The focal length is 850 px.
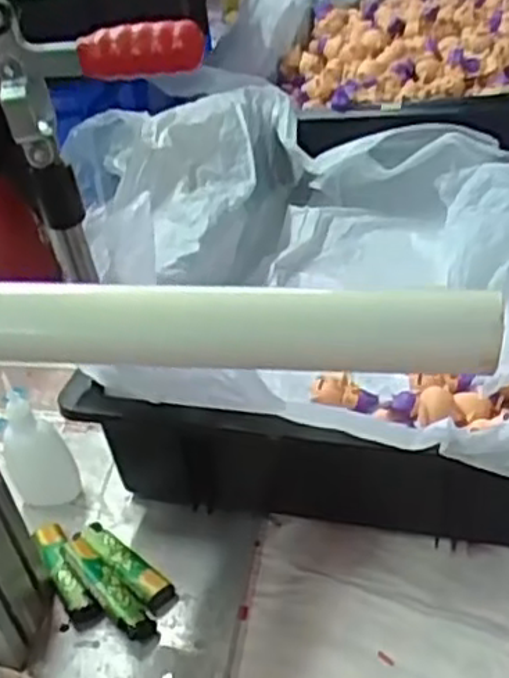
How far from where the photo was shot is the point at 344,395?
586 millimetres

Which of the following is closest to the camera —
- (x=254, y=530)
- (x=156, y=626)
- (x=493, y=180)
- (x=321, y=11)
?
(x=156, y=626)

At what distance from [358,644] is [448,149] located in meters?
0.462

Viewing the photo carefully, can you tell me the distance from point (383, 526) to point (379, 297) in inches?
13.37

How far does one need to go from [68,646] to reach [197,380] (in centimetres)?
17.1

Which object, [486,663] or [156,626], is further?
[156,626]

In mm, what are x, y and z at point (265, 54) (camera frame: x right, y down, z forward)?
(11, -308, 962)

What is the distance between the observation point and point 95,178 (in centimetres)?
79.7

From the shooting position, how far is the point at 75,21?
0.854 meters

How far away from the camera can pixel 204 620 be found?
1.555 feet

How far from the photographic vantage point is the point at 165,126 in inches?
27.28

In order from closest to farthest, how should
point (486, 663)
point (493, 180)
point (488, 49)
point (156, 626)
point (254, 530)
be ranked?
point (486, 663), point (156, 626), point (254, 530), point (493, 180), point (488, 49)

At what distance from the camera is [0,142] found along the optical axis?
419mm

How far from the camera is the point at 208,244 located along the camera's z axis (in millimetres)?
637

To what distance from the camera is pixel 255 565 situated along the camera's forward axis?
1.701 ft

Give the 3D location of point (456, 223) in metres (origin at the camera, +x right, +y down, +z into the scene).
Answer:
(0.170, -0.096, 0.741)

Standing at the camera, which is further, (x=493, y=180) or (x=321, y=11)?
(x=321, y=11)

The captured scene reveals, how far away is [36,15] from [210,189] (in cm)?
31.4

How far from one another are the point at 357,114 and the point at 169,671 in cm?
54.7

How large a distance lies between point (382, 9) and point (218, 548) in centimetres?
76.7

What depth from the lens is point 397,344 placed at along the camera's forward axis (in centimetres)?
20.2

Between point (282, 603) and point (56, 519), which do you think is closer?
point (282, 603)

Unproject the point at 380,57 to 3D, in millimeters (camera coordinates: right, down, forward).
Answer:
(127, -283, 898)
